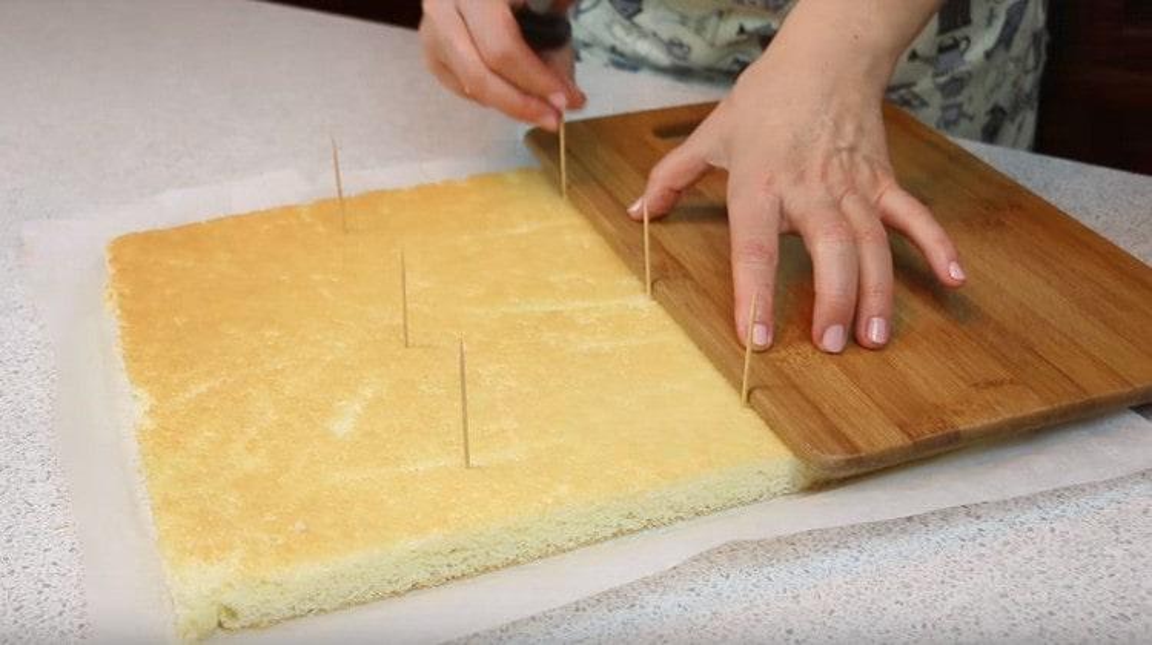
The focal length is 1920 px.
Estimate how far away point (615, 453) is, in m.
0.70
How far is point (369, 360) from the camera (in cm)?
75.7
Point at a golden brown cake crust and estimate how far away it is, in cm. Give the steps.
Pixel: (378, 416)
Endpoints: (145, 398), (734, 398)
Span in the image = 734 - 145 = 589 px
True span: about 22.4 cm
Depth = focal length * true span / span in the image = 1920 * 22.4 / 589 = 73.0 cm
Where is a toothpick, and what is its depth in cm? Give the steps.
Pixel: (464, 404)
Endpoints: (461, 337), (467, 467)
Span in the image = sqrt((467 - 461)^2 + (467 - 337)^2) = 130 px
True span: about 4.7 cm
Depth = focal length * true span / span in the image = 1920 * 4.7 / 130 = 69.4 cm
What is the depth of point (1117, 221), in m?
0.89
